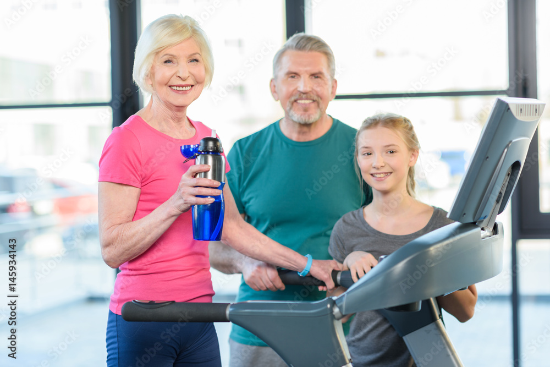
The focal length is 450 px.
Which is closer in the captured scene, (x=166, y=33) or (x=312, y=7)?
(x=166, y=33)

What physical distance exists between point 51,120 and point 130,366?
198 cm

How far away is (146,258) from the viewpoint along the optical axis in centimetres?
120

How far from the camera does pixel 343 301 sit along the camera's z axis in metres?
0.87

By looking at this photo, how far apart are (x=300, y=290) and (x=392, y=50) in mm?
1455

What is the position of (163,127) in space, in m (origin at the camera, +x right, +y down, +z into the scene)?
(-0.31, -0.16, 1.26)

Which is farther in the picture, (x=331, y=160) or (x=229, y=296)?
(x=229, y=296)

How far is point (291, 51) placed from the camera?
1.69m

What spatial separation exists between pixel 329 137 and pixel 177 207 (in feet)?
2.71

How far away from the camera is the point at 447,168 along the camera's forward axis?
95.7 inches

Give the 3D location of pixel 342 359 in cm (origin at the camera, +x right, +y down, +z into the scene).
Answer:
(13, 34, 87)

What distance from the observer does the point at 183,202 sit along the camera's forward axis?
3.44 ft

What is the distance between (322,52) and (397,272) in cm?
108

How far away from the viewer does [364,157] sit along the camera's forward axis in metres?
1.51

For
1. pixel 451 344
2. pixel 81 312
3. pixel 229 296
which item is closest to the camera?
pixel 451 344

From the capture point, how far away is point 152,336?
3.80ft

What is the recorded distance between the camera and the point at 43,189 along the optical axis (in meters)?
2.80

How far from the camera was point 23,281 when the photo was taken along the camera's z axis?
4336mm

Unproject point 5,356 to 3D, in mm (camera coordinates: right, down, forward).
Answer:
(-2003, 1285, 3363)

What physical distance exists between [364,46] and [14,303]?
2243 millimetres

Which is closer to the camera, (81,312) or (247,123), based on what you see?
(247,123)

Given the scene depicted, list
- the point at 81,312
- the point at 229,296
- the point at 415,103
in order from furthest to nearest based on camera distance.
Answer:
1. the point at 81,312
2. the point at 229,296
3. the point at 415,103

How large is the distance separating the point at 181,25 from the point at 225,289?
2914 millimetres
